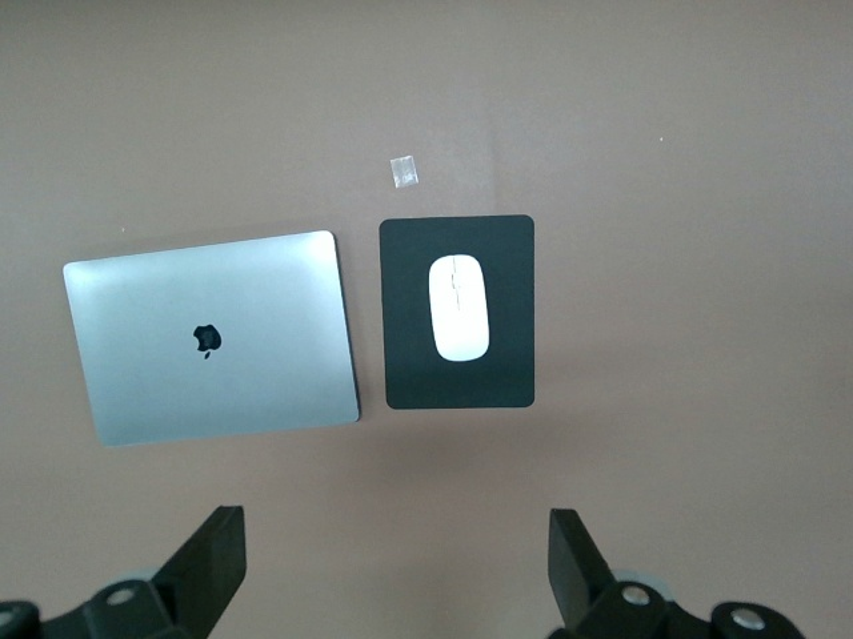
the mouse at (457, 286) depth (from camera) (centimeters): 54.8
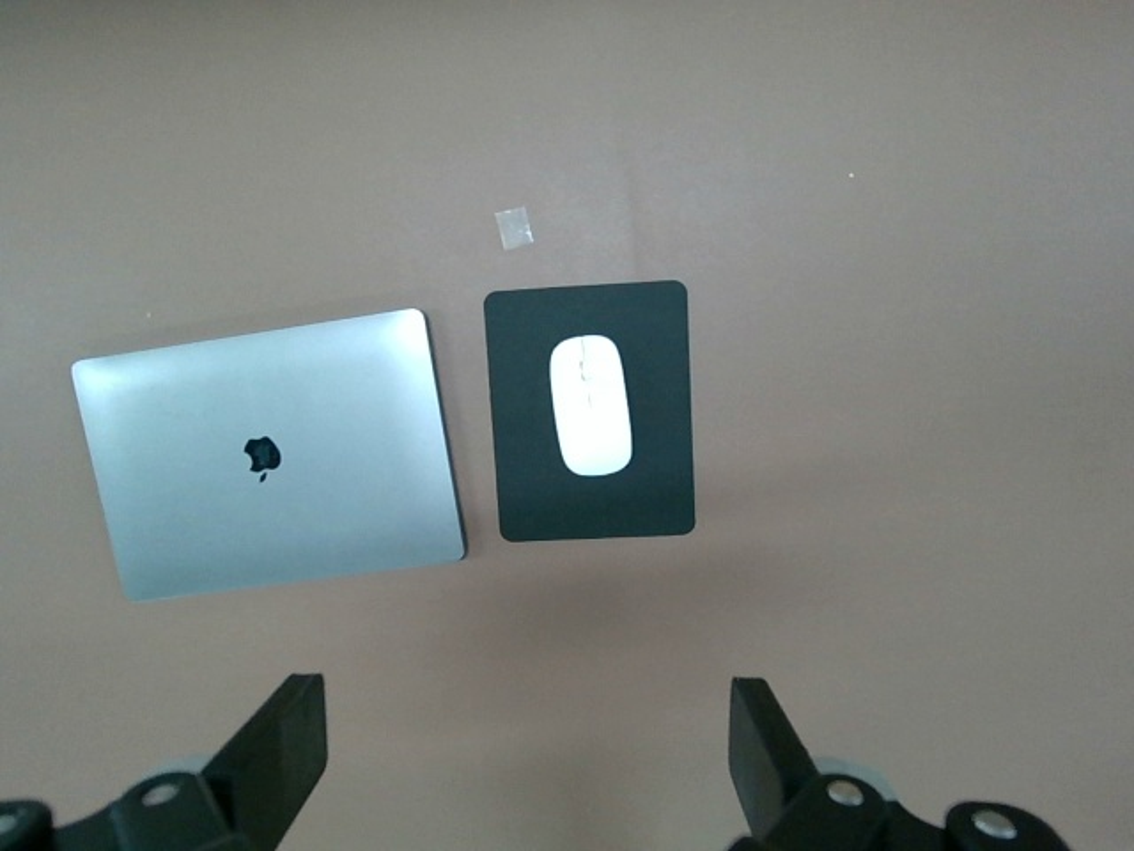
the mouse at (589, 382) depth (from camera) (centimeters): 55.2
